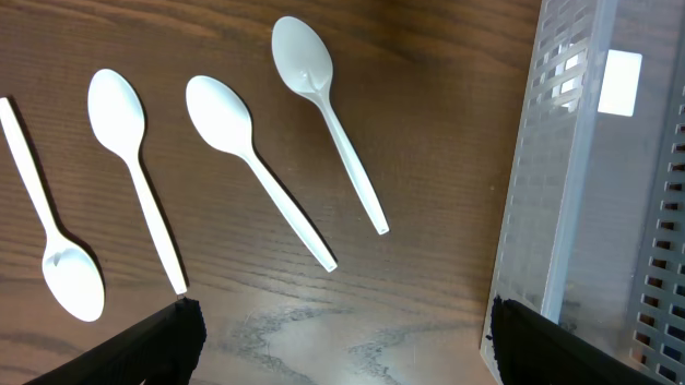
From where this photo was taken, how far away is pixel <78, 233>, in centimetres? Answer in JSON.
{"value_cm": 25.4}
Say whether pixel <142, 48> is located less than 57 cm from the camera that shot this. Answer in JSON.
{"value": true}
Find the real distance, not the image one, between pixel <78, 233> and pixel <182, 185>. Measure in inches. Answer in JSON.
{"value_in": 3.3}
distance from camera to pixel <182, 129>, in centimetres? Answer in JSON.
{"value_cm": 25.2}
